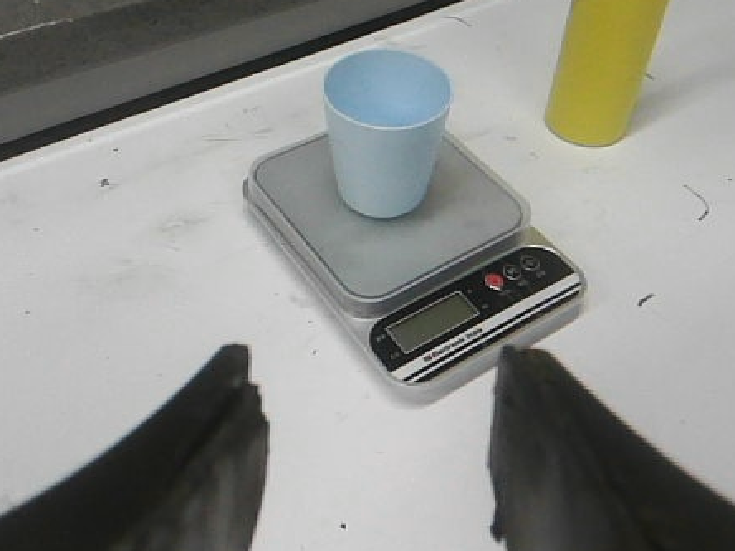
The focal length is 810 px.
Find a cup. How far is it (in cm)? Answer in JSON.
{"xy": [384, 95], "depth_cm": 49.9}
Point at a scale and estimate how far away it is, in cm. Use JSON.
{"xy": [447, 282], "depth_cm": 48.8}
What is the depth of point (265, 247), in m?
0.53
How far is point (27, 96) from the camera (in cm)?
57.0
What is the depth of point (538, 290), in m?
0.49
